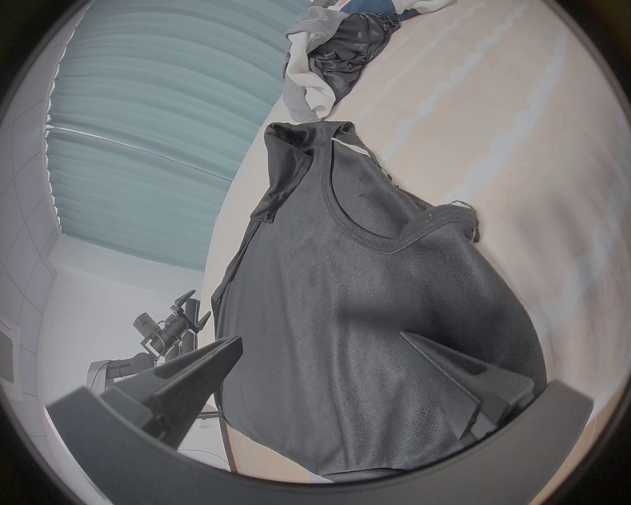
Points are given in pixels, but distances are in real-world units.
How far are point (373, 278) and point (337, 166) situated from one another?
0.406 ft

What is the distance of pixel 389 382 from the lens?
8.0 cm

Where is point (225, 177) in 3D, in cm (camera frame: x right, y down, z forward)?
(-86.1, -72.2, 144.9)

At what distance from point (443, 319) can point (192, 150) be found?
1.815 meters

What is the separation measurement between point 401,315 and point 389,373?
0.036 metres

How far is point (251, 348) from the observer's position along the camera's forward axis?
0.767 ft

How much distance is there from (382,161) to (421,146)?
3.5 centimetres

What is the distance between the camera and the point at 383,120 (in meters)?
0.137

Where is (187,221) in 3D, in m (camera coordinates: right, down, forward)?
(-1.468, -0.361, 1.654)

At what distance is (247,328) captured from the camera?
0.257 meters

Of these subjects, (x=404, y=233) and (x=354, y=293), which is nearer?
(x=404, y=233)

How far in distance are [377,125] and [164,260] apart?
2.867 metres

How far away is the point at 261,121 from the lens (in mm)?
1173

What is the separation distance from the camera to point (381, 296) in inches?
4.05

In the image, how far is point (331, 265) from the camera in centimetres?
14.5

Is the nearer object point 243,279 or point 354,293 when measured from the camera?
point 354,293

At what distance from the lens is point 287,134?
22.2cm

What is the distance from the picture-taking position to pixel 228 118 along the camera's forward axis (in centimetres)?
106.3

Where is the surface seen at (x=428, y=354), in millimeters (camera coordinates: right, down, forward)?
(49, 44, 59)

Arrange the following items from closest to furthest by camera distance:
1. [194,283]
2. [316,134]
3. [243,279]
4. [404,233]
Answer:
[404,233] < [316,134] < [243,279] < [194,283]

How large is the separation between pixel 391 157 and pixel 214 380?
187mm

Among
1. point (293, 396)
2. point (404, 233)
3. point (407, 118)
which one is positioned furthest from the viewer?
point (293, 396)

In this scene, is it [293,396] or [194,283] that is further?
[194,283]
